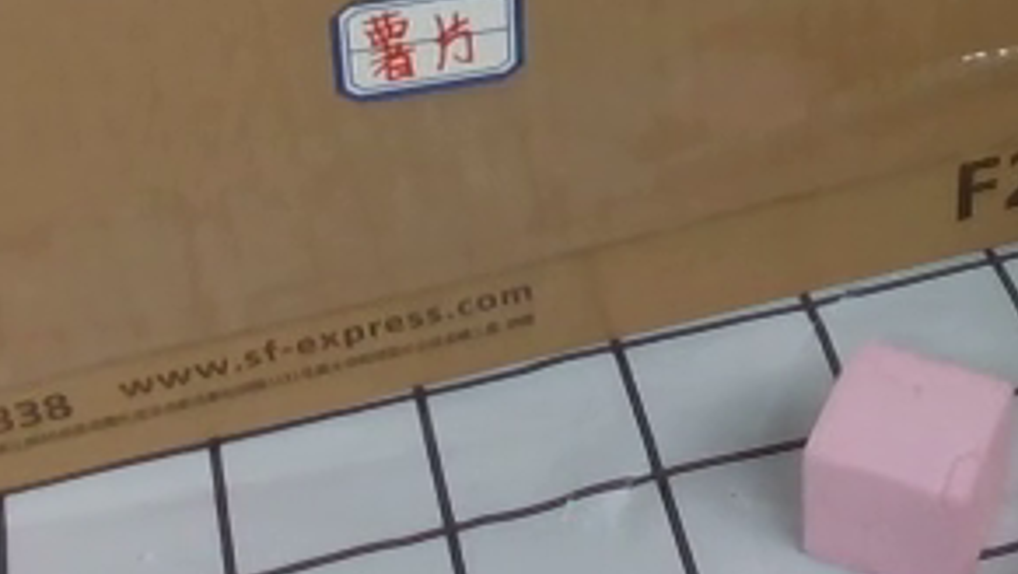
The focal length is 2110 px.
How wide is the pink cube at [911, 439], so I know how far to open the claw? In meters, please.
0.041
